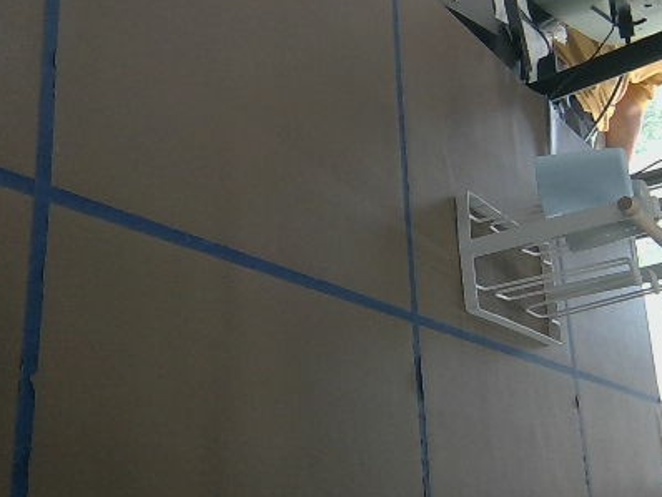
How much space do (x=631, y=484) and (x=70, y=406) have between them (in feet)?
3.08

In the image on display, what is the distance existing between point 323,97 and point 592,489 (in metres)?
0.63

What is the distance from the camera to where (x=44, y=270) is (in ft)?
1.31

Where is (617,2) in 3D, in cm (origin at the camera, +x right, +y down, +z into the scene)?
(41.8, -35.9, 118.7)

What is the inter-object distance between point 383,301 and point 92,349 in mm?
315

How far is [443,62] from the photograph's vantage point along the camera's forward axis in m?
0.90

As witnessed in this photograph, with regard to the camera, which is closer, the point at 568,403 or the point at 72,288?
the point at 72,288

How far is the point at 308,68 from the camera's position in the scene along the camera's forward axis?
0.66 meters

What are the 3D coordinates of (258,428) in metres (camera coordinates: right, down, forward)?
(-0.048, 0.120, 0.508)

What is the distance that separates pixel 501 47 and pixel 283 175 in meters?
0.76

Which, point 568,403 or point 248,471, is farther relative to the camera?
point 568,403

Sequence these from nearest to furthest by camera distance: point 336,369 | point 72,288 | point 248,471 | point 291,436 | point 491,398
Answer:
point 72,288 < point 248,471 < point 291,436 < point 336,369 < point 491,398

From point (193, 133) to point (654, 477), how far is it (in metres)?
0.99

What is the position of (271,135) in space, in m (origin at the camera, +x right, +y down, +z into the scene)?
(-0.046, -0.087, 0.597)

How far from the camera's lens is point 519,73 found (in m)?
1.31

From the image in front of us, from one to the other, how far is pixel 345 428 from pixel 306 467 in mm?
58

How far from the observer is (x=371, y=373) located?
634 millimetres

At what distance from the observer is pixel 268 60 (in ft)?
2.02

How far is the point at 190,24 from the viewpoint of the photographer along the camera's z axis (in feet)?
1.79

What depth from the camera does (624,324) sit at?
1.26 m

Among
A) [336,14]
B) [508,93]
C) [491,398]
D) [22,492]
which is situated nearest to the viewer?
[22,492]

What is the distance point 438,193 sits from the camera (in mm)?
812

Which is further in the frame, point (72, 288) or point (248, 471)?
point (248, 471)
